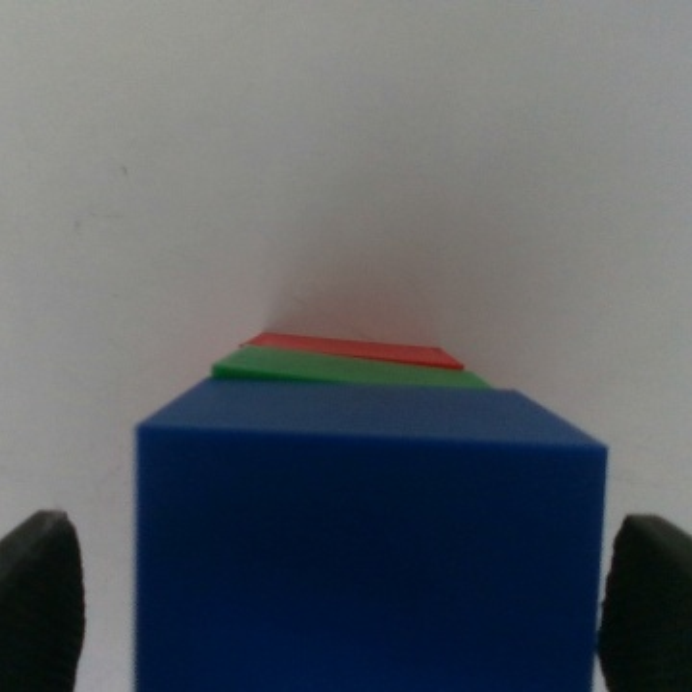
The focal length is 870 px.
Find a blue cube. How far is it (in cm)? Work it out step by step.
Location: (371, 518)
Edge pixels: (137, 536), (600, 536)
Apparent size = 600 - 137 = 463 px
Real size ~ 5.8 cm
Distance from the camera = focal length * real size / apparent size = 870 * 5.8 / 463 = 10.9 cm
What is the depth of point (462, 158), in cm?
21.4
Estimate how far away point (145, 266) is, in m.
0.220
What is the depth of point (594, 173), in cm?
21.2
